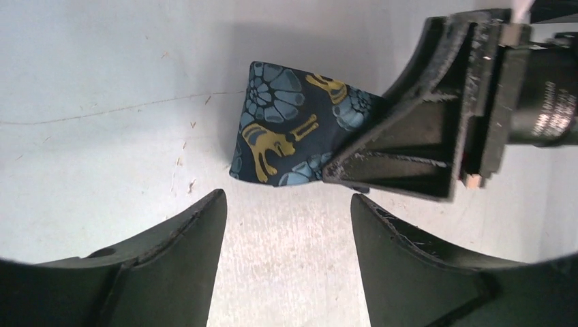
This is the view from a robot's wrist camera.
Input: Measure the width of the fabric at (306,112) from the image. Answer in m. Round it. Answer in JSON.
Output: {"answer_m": 0.07}
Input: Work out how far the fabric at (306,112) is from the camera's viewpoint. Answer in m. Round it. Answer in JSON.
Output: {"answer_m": 0.17}
